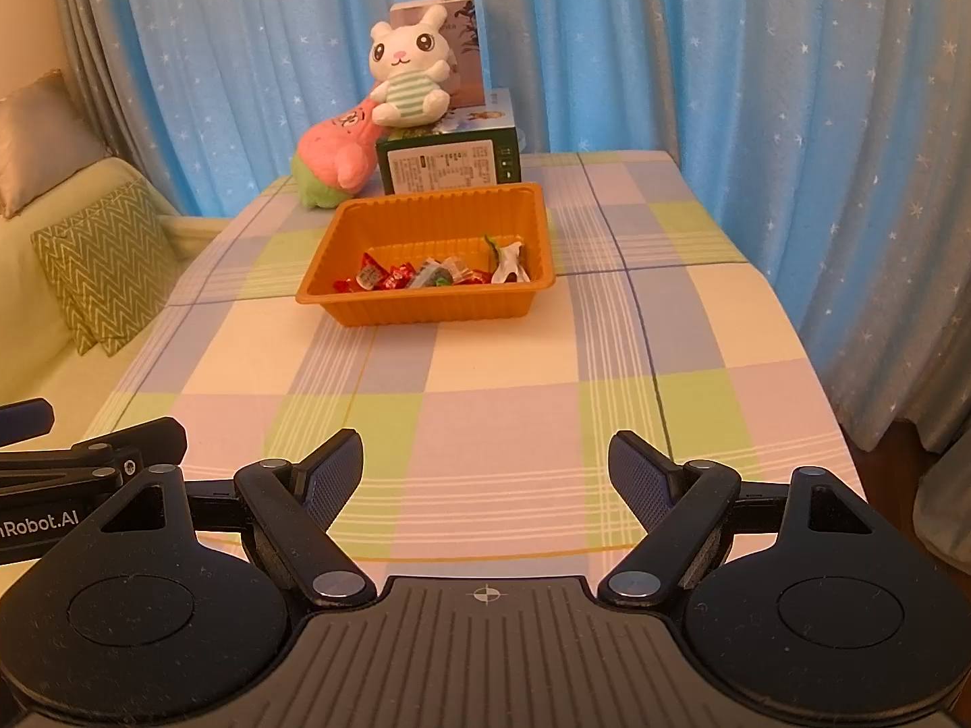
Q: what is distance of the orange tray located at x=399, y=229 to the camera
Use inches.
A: 26.4 in
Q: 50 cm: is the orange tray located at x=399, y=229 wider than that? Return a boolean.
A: False
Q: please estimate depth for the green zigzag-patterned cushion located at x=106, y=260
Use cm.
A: 109.2 cm
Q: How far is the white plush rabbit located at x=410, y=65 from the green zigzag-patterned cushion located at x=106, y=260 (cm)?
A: 104.8 cm
